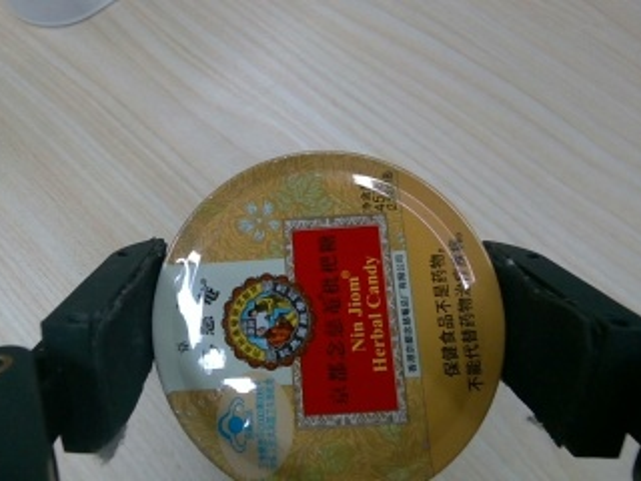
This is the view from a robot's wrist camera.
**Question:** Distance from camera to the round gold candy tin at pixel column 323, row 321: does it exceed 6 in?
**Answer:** No.

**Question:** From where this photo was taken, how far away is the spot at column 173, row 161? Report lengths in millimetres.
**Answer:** 180 mm.

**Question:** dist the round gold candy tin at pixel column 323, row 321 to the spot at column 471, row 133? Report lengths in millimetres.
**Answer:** 156 mm.

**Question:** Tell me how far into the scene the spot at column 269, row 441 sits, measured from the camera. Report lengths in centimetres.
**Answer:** 7.1 cm.

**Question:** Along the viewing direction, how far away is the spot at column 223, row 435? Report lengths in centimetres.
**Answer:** 7.0 cm.

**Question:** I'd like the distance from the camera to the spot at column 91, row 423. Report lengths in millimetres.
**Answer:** 61 mm.

